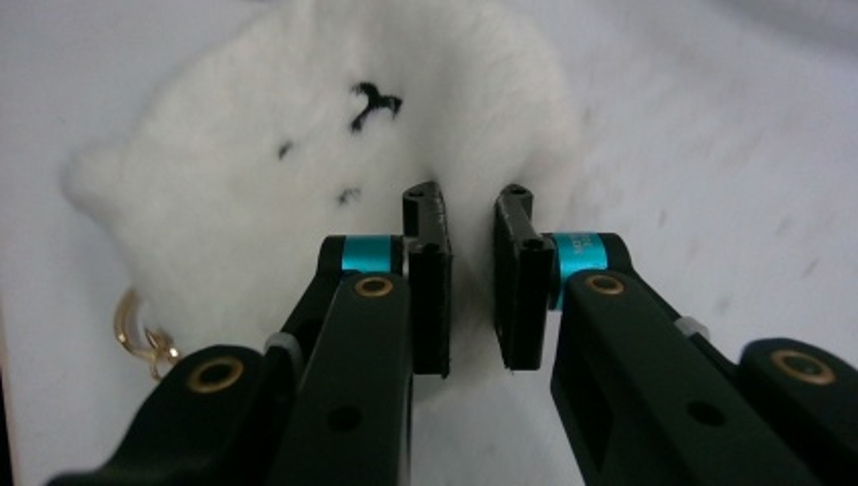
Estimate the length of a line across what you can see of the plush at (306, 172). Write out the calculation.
True size ≈ 17.3 cm
Edges: (86, 153), (568, 196)
Size in pixels = √((568 − 86)² + (196 − 153)²) = 484 px
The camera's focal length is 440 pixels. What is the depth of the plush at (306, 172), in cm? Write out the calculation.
Depth = focal length × true size / size in pixels = 440 × 17.3 / 484 = 15.7 cm
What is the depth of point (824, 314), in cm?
12.7
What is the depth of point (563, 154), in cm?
13.9
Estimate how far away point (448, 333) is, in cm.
9.4
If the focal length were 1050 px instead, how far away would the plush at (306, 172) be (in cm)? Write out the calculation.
Depth = focal length × true size / size in pixels = 1050 × 17.3 / 484 = 37.5 cm
